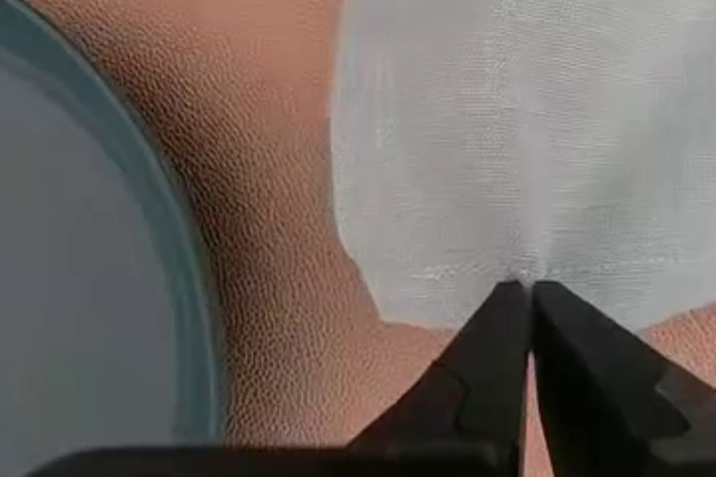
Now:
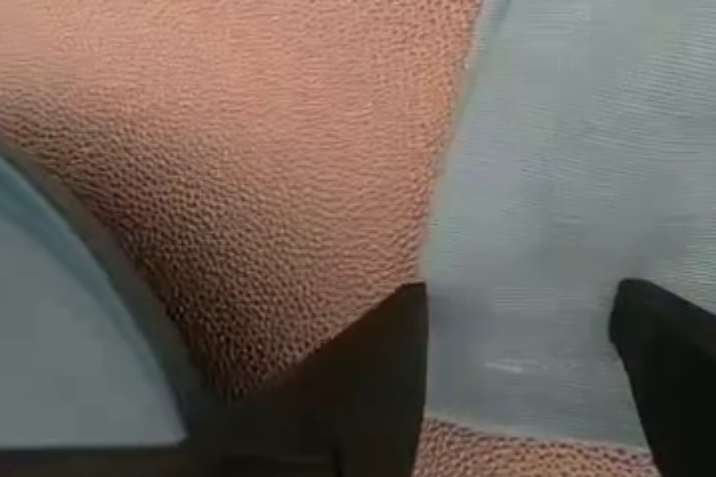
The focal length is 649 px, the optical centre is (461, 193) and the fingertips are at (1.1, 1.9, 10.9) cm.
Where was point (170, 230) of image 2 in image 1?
[171, 97]
